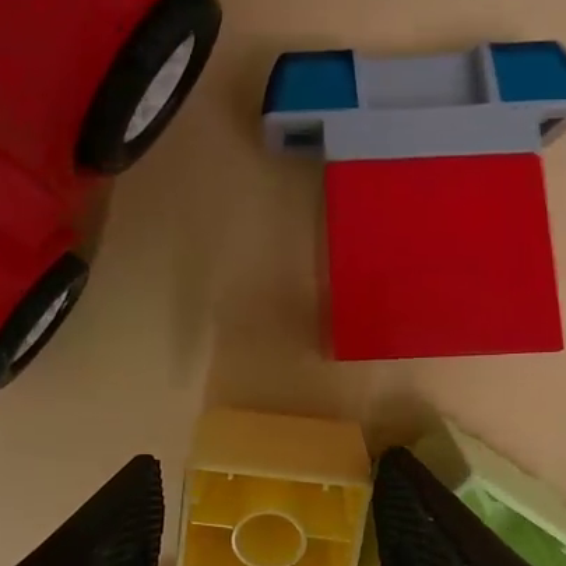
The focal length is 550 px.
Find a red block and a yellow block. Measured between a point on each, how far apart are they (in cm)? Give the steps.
Red block: pixel (446, 257), depth ≈ 7.9 cm
Yellow block: pixel (271, 542), depth ≈ 9.8 cm
Gap across the image ≈ 5.6 cm
Depth gap = 9.8 − 7.9 = 1.9 cm
Distance = √(gap across the image² + depth gap²) = √(5.6² + 1.9²) = 5.9 cm
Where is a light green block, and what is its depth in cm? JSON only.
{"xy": [516, 509], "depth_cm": 9.1}
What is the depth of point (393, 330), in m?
0.080
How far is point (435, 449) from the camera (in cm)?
10.7
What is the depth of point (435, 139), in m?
0.081
